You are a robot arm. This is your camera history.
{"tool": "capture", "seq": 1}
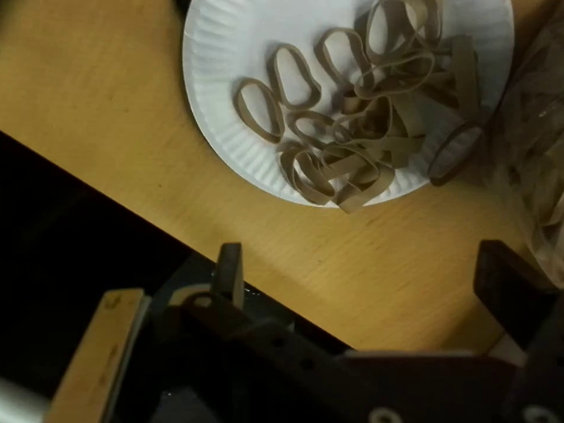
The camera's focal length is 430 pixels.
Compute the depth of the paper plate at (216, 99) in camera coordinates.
33.4 cm

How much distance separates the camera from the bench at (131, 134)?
36.8 cm

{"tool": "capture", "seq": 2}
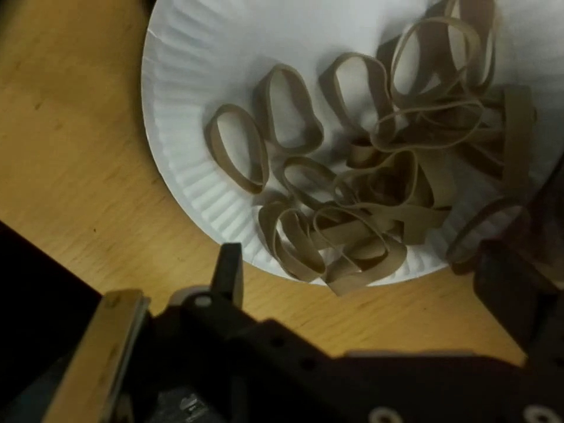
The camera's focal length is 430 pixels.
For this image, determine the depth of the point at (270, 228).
27.7 cm

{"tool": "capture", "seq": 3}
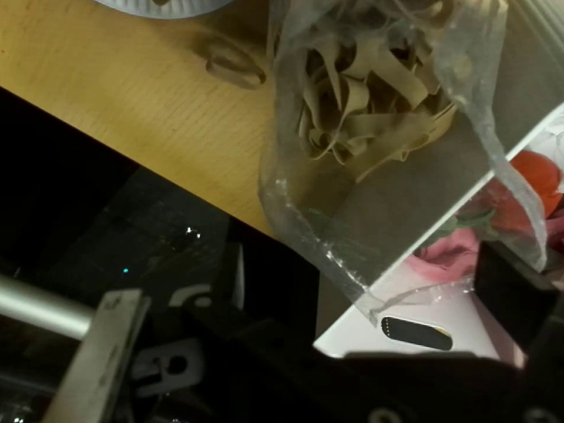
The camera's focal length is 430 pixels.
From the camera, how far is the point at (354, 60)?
20.5 cm

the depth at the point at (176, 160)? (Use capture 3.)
49.8 cm

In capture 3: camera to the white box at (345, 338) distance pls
51.4 cm

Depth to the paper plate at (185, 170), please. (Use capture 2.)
26.2 cm

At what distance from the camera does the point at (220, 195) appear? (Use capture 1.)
39.5 cm

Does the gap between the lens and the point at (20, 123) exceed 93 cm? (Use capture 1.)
Nope

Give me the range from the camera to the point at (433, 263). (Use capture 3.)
50.3 cm

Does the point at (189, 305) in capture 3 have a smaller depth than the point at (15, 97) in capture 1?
Yep

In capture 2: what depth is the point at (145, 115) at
24.6 cm

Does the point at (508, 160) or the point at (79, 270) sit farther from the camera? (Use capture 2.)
The point at (79, 270)

